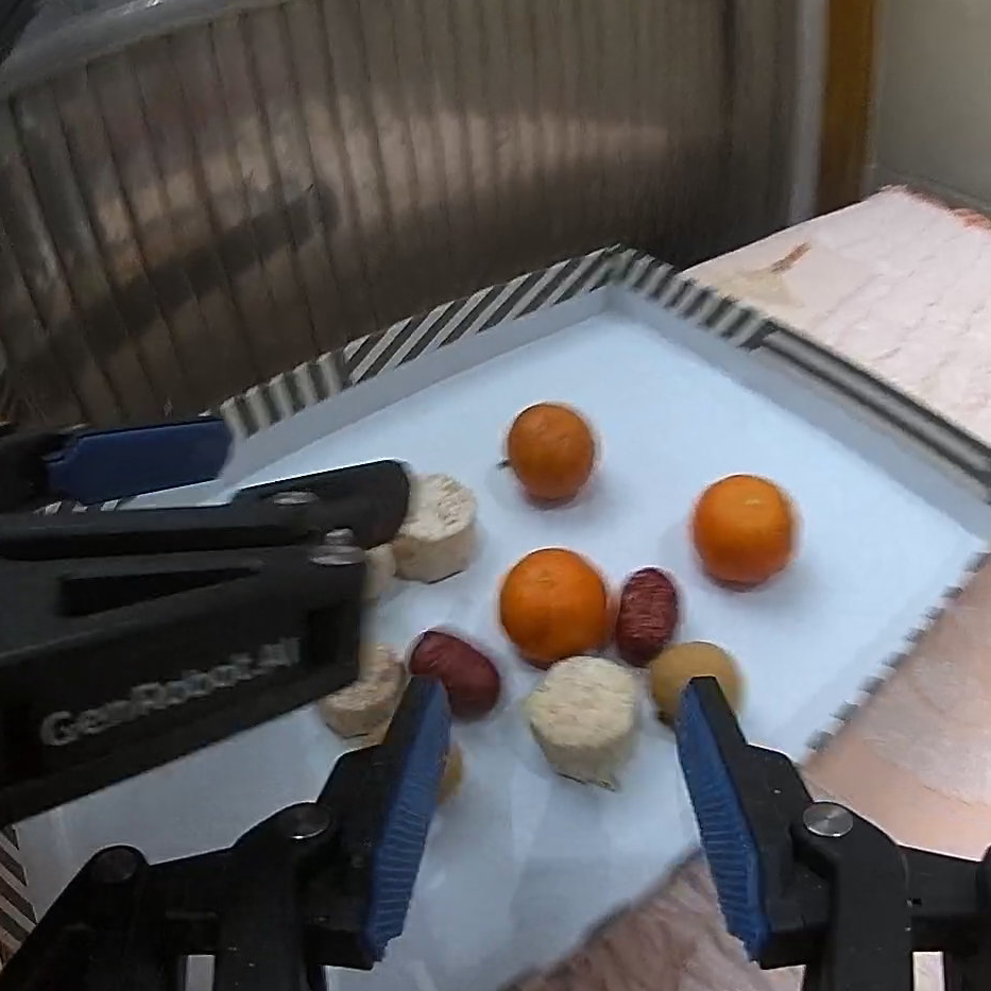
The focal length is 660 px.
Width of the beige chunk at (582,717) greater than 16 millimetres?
Yes.
